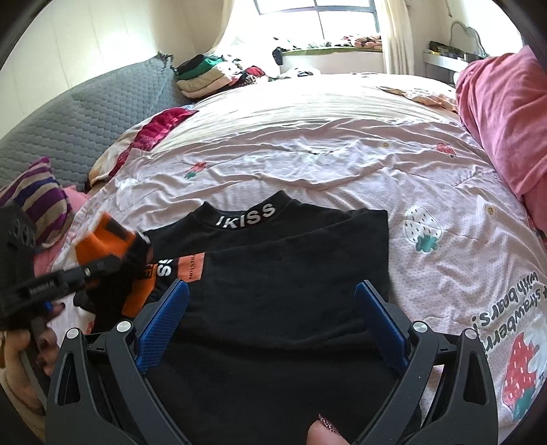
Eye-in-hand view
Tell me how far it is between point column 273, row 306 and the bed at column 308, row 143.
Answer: Approx. 36.3 cm.
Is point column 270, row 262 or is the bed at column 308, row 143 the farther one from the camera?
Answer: The bed at column 308, row 143.
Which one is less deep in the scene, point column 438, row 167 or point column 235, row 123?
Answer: Point column 438, row 167.
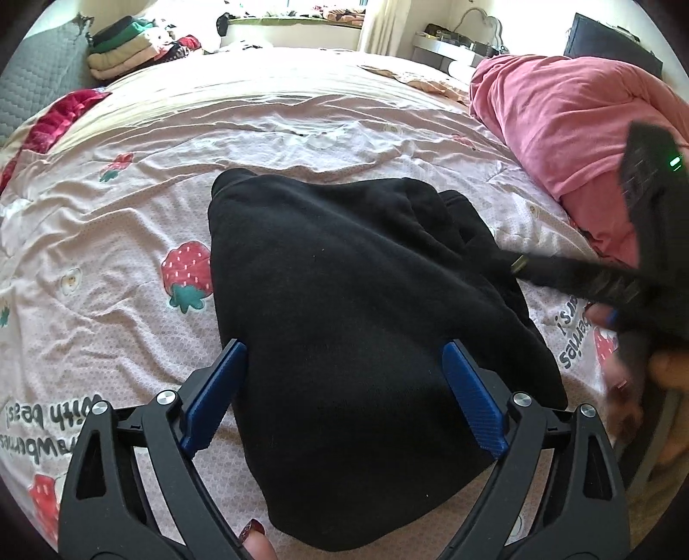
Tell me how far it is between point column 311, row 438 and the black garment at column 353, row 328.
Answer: Approx. 5.2 cm.
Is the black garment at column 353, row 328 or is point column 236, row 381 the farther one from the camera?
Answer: The black garment at column 353, row 328.
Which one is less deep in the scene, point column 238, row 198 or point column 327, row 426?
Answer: Point column 327, row 426.
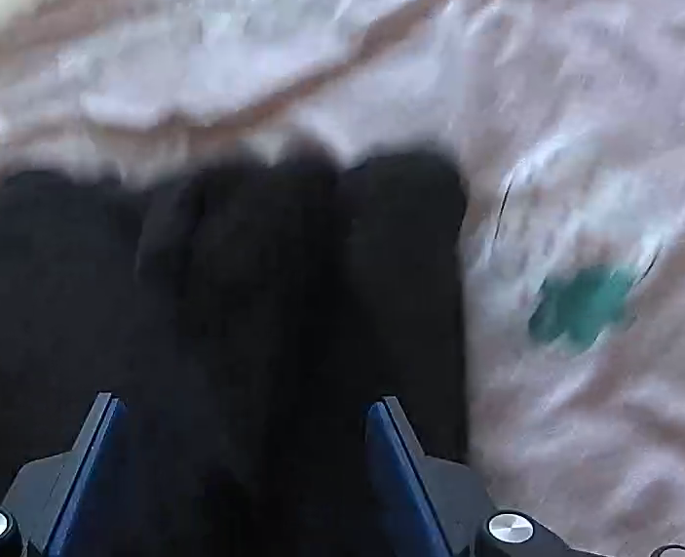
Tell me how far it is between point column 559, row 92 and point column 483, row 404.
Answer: Approx. 12.5 cm.
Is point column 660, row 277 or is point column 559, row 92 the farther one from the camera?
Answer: Point column 559, row 92.
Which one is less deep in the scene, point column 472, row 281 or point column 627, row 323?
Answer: Point column 627, row 323.
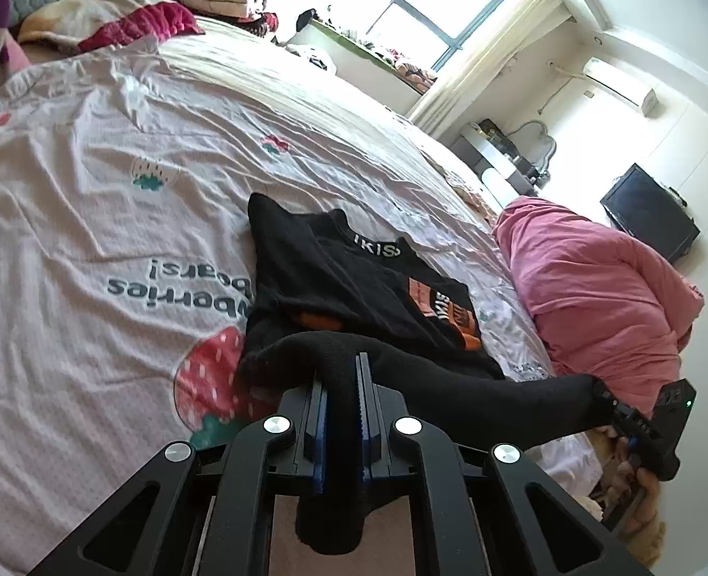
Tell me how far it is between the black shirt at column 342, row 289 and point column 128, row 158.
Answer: Approx. 29.9 cm.
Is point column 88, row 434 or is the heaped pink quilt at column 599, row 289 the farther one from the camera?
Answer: The heaped pink quilt at column 599, row 289.
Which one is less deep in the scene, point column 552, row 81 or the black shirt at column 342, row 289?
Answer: The black shirt at column 342, row 289.
